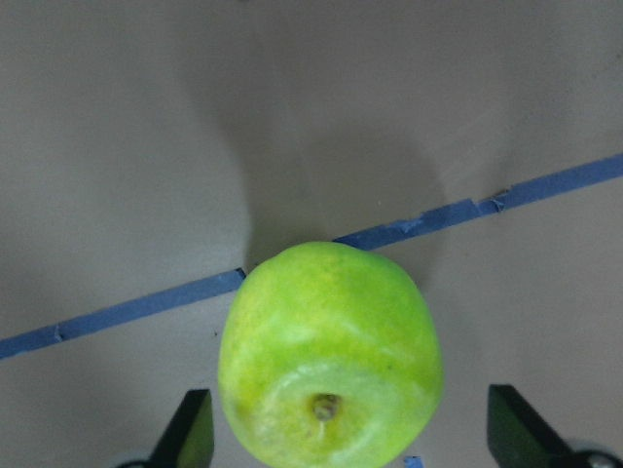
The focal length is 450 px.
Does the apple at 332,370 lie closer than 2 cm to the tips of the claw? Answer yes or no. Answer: No.
